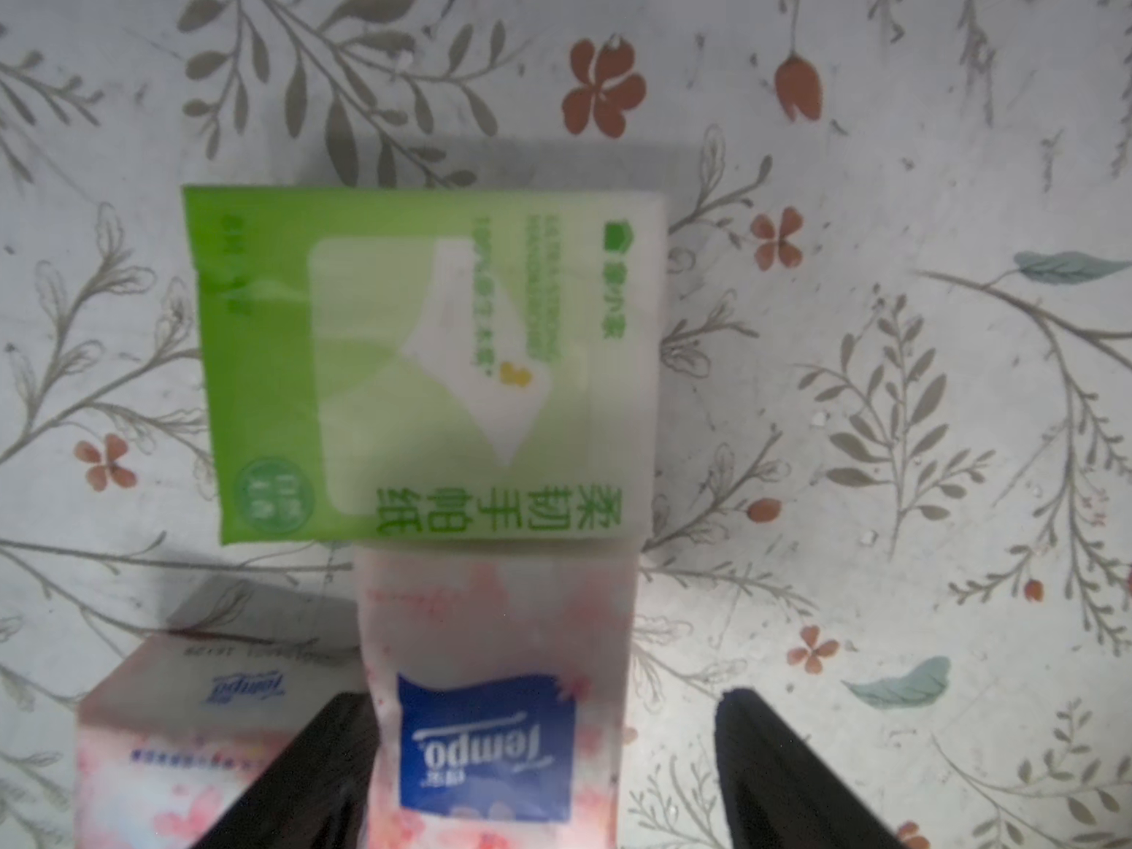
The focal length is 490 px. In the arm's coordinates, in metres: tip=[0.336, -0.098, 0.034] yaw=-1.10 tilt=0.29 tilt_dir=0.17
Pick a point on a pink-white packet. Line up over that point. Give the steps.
Pink-white packet: at (498, 636)
Spot straight below the gripper: (538, 716)
Error right in the image ≈ -0.008 m
Error up in the image ≈ 0.020 m
Image right, in the arm's axes = (cos(yaw), sin(yaw)) = (cos(-1.10), sin(-1.10)) = (0.454, -0.891)
Image up, in the arm's axes = (-sin(yaw), cos(yaw)) = (0.891, 0.454)
Move = error right × image right + error up × image up = -0.008 × (0.454, -0.891) + 0.020 × (0.891, 0.454) = (0.014, 0.016) m
Goal = tip + move = (0.336, -0.098) + (0.014, 0.016) = (0.350, -0.082) m
Distance to move = √(0.014² + 0.016²) = 0.021 m
Lined up to begin with (within 0.02 m)? 0.021 ≥ 0.02, so no
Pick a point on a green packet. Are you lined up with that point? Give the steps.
Green packet: at (434, 333)
Spot straight below the gripper: (538, 716)
Error right in the image ≈ -0.016 m
Error up in the image ≈ 0.068 m
Image right, in the arm's axes = (cos(yaw), sin(yaw)) = (cos(-1.10), sin(-1.10)) = (0.454, -0.891)
Image up, in the arm's axes = (-sin(yaw), cos(yaw)) = (0.891, 0.454)
Move = error right × image right + error up × image up = -0.016 × (0.454, -0.891) + 0.068 × (0.891, 0.454) = (0.053, 0.045) m
Goal = tip + move = (0.336, -0.098) + (0.053, 0.045) = (0.389, -0.053) m
Distance to move = √(0.053² + 0.045²) = 0.070 m
Lined up (within 0.02 m)? 0.070 ≥ 0.02, so no
